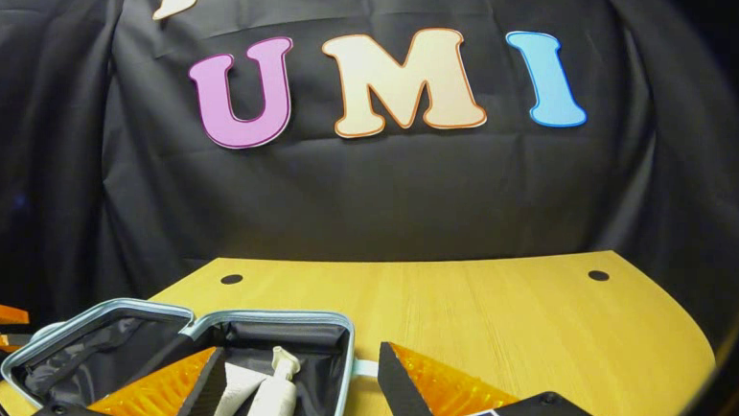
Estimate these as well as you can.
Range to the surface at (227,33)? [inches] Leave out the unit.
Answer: 27.2
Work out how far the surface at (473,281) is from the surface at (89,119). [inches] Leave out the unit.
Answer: 48.0
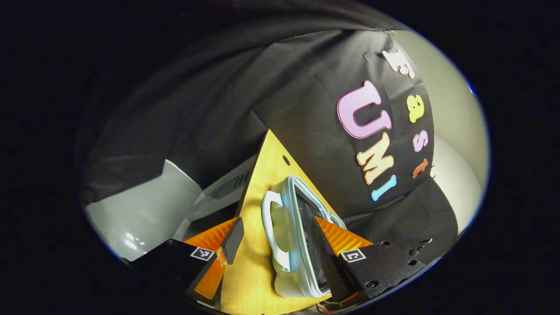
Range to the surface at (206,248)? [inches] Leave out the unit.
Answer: 2.8
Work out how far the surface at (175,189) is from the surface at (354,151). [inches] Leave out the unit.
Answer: 45.6
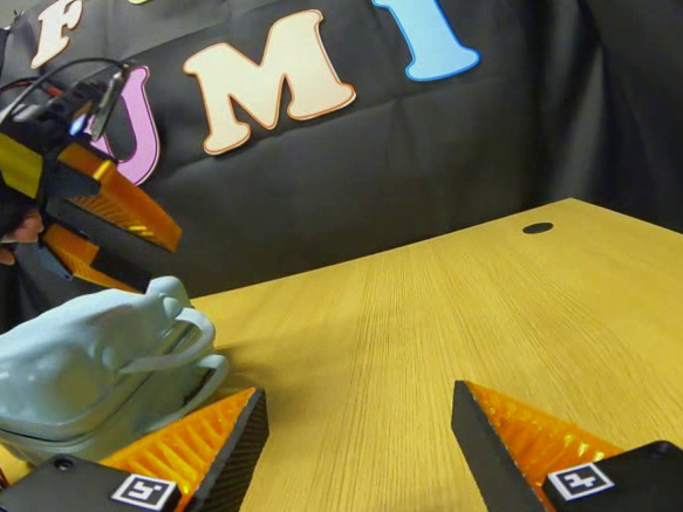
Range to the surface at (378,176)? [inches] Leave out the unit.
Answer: 31.7
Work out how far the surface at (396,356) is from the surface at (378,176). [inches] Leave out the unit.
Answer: 21.4
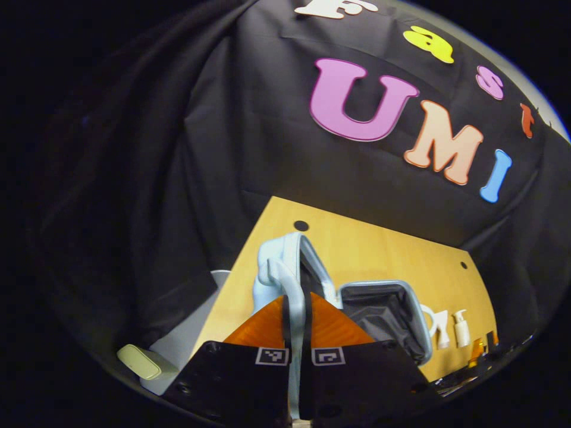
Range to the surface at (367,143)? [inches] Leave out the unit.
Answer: 21.6
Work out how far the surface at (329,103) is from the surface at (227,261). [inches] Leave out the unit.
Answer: 42.2
